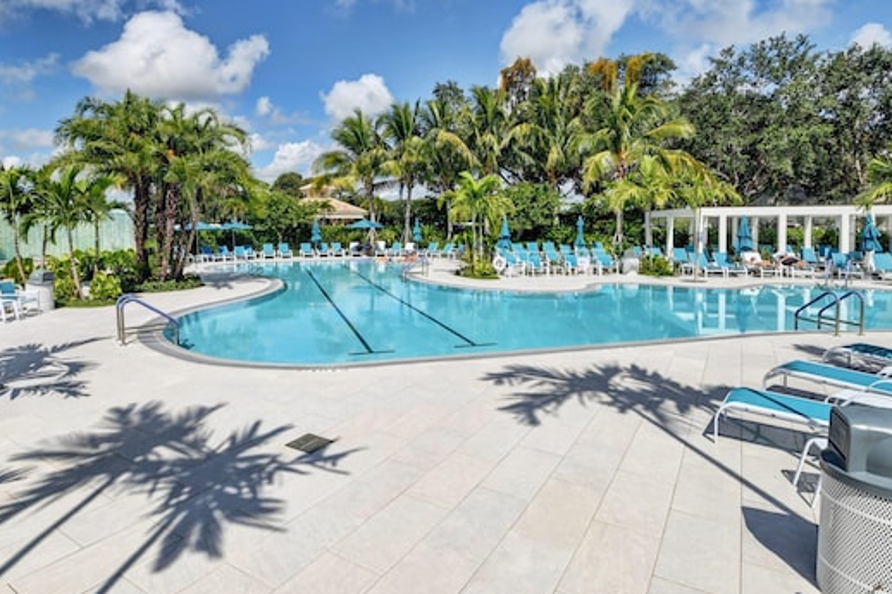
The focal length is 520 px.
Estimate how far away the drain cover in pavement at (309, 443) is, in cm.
444.1
